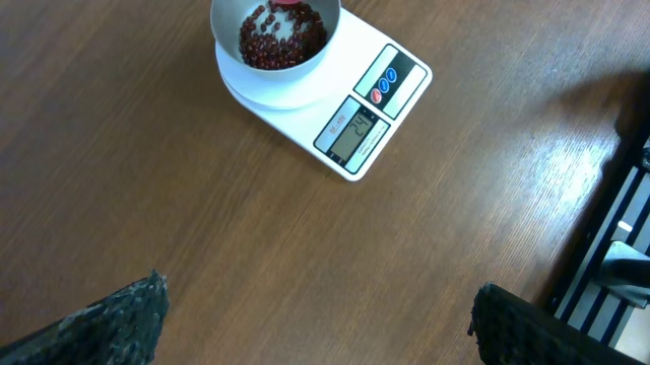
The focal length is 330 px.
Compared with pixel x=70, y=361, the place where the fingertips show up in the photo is higher.
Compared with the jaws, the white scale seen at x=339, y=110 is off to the right.
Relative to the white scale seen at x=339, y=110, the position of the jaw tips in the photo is lower.
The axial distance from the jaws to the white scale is 28 cm.
